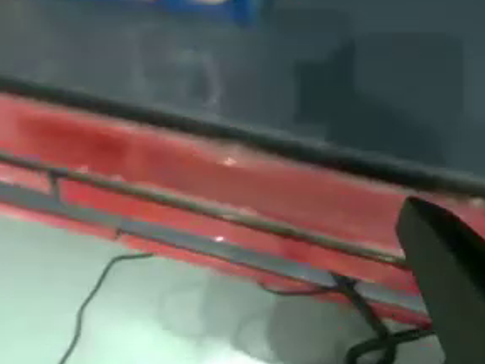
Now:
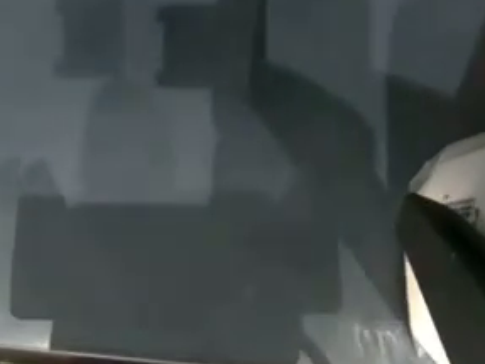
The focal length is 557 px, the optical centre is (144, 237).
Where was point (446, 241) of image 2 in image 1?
on the gripper
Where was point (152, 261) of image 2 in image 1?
[440, 95]
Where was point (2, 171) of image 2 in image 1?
[329, 14]
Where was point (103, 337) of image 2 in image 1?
[391, 146]
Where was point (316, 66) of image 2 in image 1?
out of view
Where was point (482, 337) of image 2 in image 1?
on the gripper
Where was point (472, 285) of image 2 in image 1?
on the gripper
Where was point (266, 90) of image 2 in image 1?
out of view
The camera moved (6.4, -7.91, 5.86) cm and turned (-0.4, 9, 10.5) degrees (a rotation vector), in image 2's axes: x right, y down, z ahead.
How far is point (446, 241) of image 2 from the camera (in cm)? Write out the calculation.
In image 1: it moves with the camera, so can't triangulate
Estimated depth ≈ 10.5 cm
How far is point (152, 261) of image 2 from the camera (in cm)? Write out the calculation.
In image 1: (440, 95)
Lens distortion: small
Corrected for the turn = (440, 95) rotated by (0.4, -9, -10.5) degrees = (308, 59)
Disparity in y = 59 - 261 = -202 px
Pixels from centre = 59 - 237 = -178 px
Depth = (focal length × move down - pixels from centre × move ahead) / disparity = (557 × (-7.91) - (-178) × 5.86) / (-202) = (-4405.87 - (-1043.08)) / (-202) = -3362.79 / (-202) = 16.6 cm
